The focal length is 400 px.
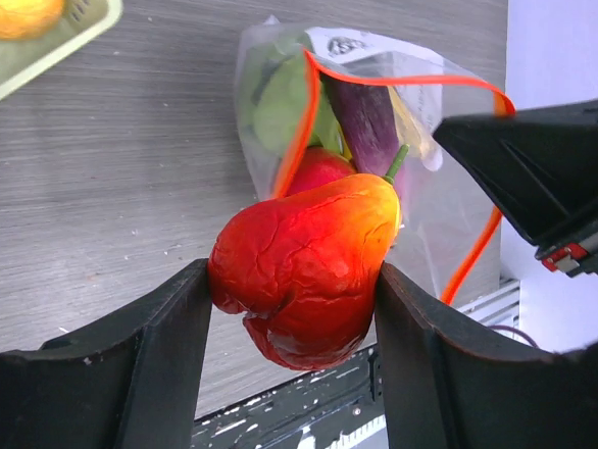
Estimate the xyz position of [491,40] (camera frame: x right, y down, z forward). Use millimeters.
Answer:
(309, -296, 638)

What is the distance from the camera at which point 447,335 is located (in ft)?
0.27

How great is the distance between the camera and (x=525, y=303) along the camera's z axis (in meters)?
0.78

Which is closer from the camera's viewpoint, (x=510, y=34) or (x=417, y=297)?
(x=417, y=297)

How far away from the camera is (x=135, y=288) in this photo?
0.35 meters

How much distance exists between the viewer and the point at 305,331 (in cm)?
11.6

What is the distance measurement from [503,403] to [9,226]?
33.8cm

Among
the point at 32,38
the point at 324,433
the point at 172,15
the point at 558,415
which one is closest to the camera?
the point at 558,415

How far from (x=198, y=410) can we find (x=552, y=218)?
1.167 feet

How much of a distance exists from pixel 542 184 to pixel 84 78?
324mm

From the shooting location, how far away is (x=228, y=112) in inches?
15.14

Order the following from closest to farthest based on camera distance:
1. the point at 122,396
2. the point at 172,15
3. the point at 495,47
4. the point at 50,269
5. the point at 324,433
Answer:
the point at 122,396
the point at 50,269
the point at 172,15
the point at 324,433
the point at 495,47

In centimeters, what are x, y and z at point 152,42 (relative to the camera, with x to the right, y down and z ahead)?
(-12.5, -15.5, 33.7)

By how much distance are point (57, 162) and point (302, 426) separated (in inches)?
15.29

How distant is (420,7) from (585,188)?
444mm

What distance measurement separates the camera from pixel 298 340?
0.12 m

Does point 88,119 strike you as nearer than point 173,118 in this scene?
Yes

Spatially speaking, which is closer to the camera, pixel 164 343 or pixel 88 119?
pixel 164 343

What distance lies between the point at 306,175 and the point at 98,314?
21.0 centimetres

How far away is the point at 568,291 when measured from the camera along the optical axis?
2.343ft

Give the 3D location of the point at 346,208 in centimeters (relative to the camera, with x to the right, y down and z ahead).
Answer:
(1.5, -0.5, 13.0)

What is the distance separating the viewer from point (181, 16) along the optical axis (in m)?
0.35

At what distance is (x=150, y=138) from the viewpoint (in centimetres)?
34.4
